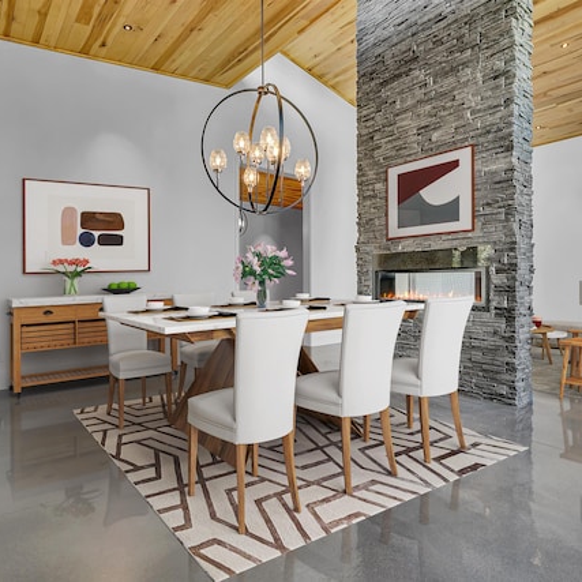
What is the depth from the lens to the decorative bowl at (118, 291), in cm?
466.8
